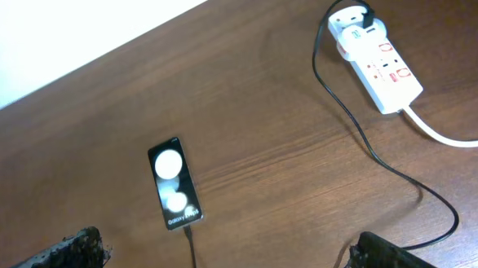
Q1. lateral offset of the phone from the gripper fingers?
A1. Left 11.2 centimetres.

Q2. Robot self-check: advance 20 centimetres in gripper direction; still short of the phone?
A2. Yes.

